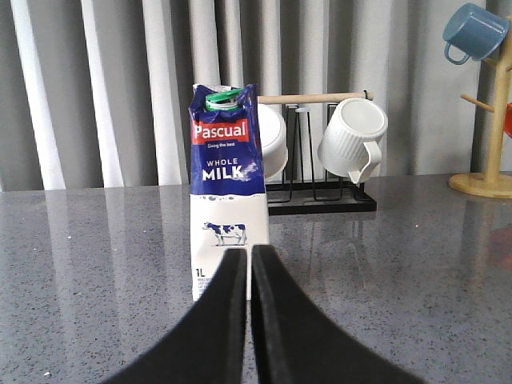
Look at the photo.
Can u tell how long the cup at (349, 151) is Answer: 117 mm
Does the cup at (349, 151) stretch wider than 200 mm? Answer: no
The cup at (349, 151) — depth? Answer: 557 mm
